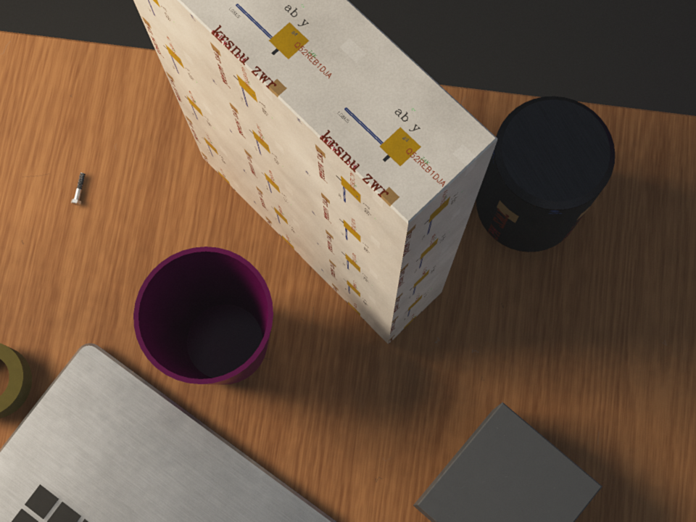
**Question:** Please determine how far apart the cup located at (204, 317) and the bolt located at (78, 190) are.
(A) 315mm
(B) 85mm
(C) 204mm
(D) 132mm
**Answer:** D

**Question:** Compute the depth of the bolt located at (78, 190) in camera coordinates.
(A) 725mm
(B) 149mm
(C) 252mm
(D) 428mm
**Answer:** A

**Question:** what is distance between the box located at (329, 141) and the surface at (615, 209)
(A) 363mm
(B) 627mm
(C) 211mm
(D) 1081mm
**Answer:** A

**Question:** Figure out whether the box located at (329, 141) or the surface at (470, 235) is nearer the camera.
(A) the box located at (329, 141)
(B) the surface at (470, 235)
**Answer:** A

